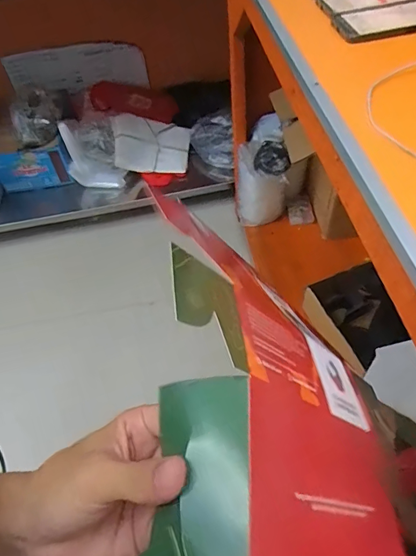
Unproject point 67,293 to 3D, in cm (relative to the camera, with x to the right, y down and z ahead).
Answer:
(-51.8, 5.6, 155.8)

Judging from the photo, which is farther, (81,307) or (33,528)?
(81,307)

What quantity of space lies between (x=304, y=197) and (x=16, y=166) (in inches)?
41.09

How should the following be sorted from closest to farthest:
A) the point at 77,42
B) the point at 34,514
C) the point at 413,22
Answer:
the point at 34,514
the point at 413,22
the point at 77,42

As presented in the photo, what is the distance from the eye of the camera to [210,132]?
154.8 cm

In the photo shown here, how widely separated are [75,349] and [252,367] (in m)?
1.44

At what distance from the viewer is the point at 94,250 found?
1591mm

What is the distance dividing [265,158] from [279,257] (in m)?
0.32

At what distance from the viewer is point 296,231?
132.8cm

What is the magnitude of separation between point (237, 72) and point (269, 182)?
12.44 inches

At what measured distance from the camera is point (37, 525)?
0.782 ft

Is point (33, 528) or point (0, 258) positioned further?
point (0, 258)

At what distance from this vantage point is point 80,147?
1.50 metres

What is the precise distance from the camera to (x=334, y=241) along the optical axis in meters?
1.30

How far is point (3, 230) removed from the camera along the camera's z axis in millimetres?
1523

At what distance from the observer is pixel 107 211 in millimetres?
1576

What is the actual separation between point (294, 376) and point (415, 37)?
57.6 cm

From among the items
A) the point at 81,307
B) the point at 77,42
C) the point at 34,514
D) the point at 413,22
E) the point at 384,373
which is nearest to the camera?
the point at 34,514

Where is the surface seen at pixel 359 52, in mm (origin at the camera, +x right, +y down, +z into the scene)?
(223, -330, 599)

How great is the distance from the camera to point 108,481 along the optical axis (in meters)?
0.23

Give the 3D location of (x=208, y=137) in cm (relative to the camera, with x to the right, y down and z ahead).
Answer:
(0.1, -53.1, 155.7)

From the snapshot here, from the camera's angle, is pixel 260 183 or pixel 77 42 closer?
pixel 260 183

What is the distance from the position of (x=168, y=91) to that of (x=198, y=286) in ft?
6.92
